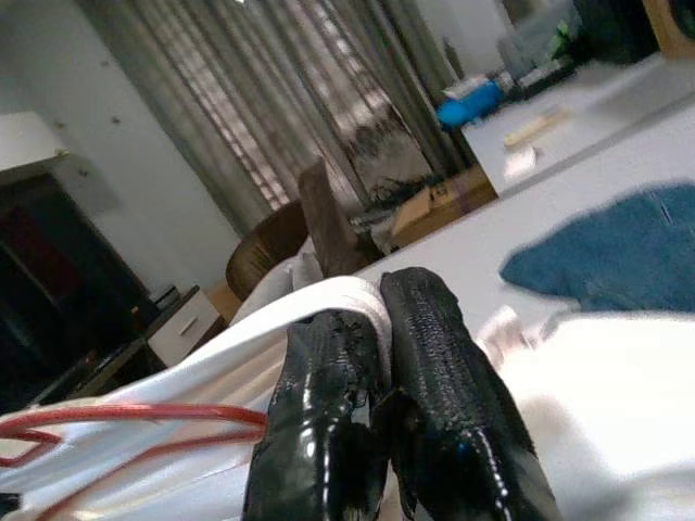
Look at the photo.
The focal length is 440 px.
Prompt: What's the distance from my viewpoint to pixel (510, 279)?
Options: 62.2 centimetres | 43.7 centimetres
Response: 43.7 centimetres

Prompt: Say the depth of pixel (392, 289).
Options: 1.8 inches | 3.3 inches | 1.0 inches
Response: 3.3 inches

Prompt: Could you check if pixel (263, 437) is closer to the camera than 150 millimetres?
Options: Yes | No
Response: Yes

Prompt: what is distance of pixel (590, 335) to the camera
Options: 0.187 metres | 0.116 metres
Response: 0.187 metres

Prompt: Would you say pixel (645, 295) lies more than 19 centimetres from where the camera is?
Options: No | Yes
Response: Yes

